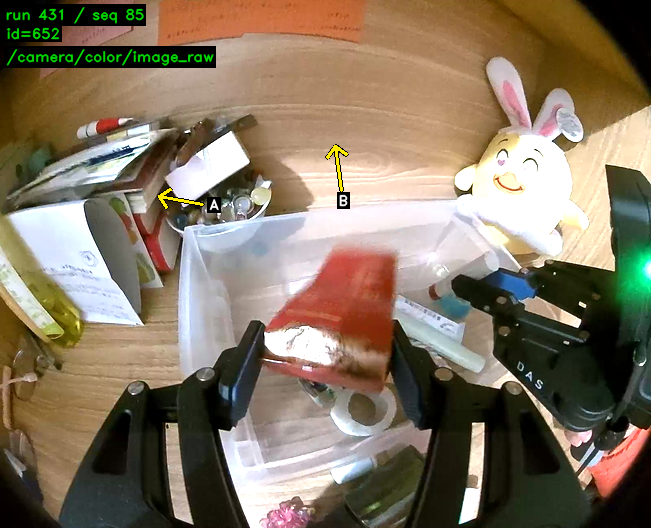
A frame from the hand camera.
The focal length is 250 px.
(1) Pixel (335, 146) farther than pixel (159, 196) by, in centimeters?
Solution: About 8.8 cm
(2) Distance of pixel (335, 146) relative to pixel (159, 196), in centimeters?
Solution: About 19.9 cm
